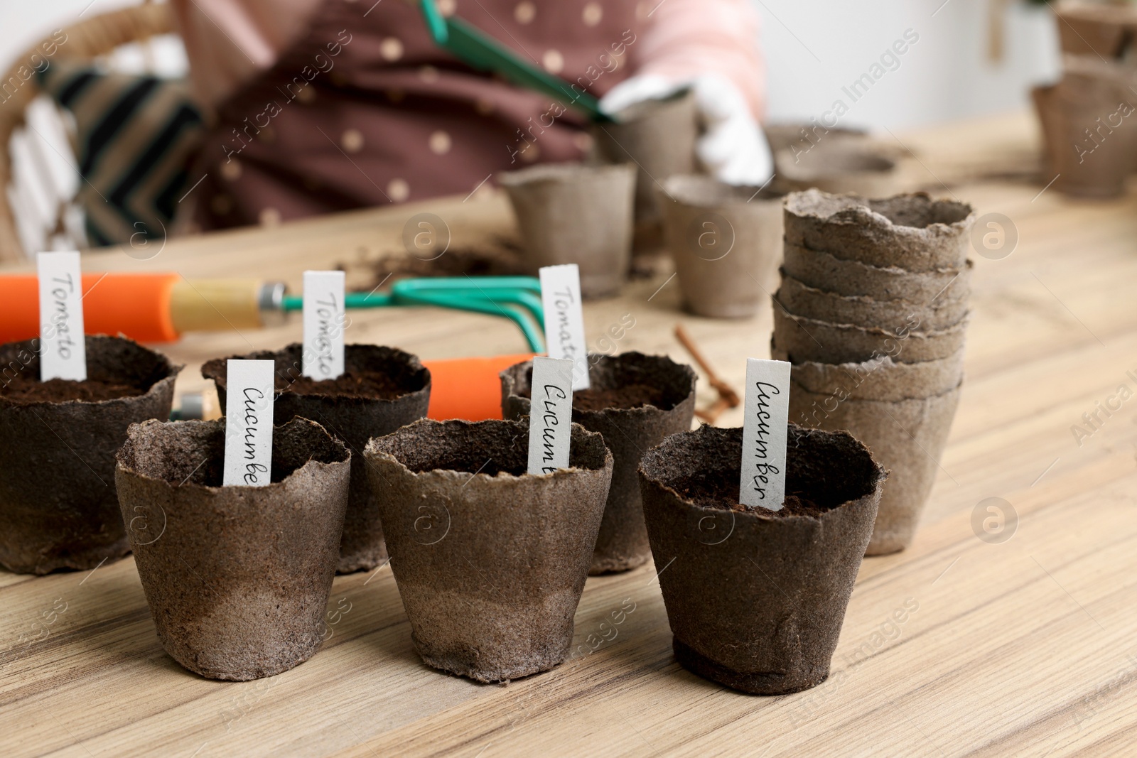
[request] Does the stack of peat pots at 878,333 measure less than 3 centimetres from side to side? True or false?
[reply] false
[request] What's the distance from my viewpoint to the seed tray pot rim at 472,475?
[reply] 22 inches
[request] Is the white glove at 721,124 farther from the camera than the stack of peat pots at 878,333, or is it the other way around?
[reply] the white glove
